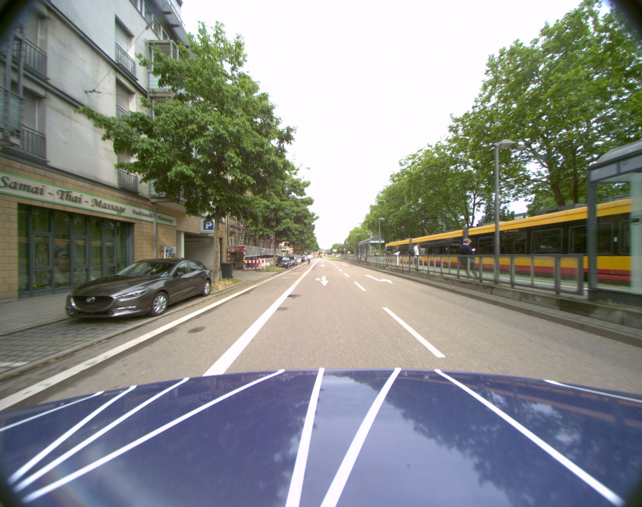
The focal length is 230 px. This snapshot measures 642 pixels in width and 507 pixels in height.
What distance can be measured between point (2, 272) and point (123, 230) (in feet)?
16.5

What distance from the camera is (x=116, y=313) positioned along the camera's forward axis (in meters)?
4.96

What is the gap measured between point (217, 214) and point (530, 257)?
16.2 m

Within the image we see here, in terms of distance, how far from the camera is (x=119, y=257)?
11.0 meters

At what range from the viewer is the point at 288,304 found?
7673 millimetres

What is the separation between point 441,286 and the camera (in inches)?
384

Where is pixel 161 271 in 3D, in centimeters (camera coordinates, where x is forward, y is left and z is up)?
(827, 589, -58)

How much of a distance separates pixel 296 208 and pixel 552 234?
60.4ft

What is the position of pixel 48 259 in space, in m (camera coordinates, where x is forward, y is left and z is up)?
(7.78, 9.44, -0.11)

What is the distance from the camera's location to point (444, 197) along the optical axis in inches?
1268

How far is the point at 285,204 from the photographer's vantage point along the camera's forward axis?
2095cm

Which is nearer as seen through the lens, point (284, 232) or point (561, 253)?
point (561, 253)

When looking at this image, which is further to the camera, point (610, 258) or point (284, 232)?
point (284, 232)

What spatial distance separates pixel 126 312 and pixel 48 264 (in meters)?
5.85

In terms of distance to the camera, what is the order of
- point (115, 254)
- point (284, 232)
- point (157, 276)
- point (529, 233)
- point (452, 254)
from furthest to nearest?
point (284, 232)
point (452, 254)
point (529, 233)
point (115, 254)
point (157, 276)

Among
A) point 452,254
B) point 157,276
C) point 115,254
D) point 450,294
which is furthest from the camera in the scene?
point 452,254

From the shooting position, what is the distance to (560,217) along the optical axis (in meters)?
10.5

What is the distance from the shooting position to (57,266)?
27.6 ft

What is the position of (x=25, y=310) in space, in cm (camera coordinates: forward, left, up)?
(636, 838, -154)

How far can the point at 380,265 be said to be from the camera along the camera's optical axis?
2100 cm

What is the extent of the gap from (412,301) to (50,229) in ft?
42.2

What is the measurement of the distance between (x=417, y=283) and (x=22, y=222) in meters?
15.4

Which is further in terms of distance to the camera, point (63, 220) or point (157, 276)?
point (63, 220)
